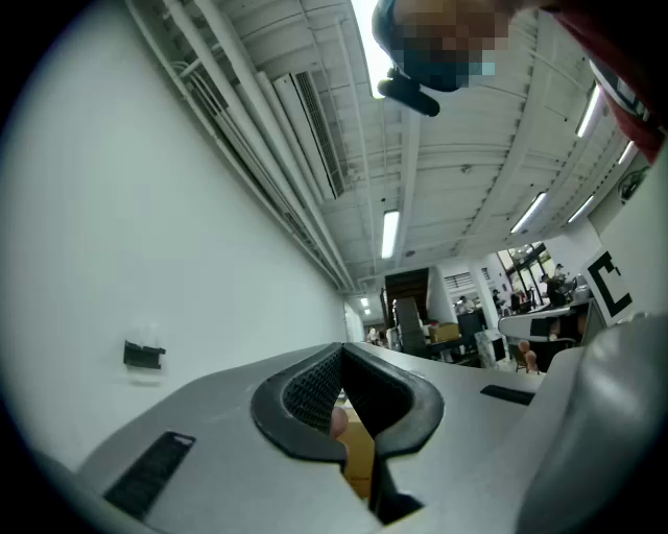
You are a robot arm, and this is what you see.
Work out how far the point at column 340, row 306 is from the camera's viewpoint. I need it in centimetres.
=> 412.2
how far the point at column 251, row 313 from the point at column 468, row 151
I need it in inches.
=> 110.6
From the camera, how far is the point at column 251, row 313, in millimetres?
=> 1077
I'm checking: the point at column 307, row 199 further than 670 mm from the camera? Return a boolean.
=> True
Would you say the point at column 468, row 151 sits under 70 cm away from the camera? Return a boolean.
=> False
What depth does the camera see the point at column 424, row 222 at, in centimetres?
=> 244.6
